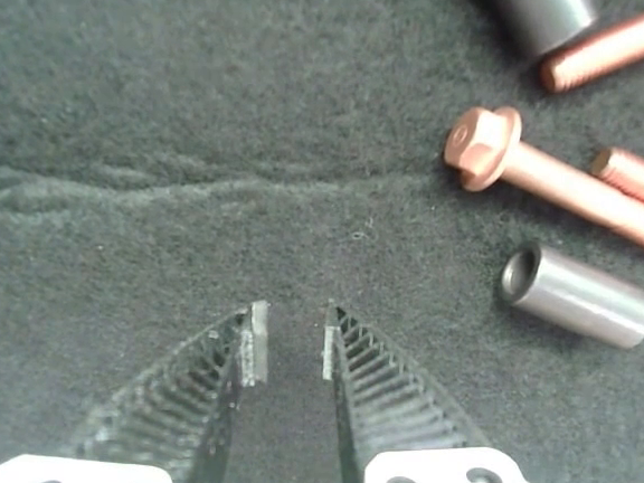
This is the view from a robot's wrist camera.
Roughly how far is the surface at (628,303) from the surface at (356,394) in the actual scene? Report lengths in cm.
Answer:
About 9.9cm.
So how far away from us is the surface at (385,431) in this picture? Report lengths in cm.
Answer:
About 8.8cm.
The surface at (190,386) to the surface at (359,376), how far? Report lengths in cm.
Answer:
About 3.3cm.
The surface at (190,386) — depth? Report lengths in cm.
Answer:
About 9.7cm.
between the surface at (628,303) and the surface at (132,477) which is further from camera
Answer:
The surface at (628,303).
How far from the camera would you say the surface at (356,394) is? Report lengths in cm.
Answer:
About 9.7cm.
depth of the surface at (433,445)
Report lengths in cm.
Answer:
About 8.5cm.
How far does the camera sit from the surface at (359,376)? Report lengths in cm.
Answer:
About 10.2cm.
